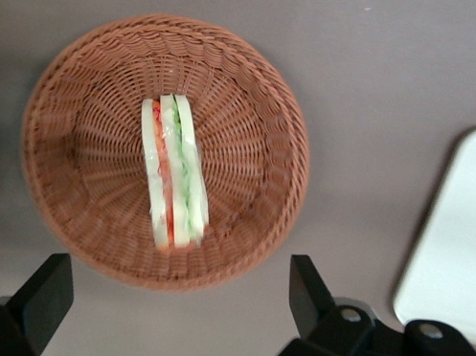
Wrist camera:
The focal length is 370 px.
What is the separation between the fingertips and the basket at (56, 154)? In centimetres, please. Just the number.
29.7
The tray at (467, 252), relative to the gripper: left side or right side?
right
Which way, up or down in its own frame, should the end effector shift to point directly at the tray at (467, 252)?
down
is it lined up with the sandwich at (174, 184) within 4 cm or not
yes
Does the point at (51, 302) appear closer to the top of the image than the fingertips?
no
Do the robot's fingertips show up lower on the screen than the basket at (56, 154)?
yes
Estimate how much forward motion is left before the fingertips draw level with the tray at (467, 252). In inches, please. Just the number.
10.0
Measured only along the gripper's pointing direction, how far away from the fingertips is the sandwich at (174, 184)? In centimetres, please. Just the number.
17.4
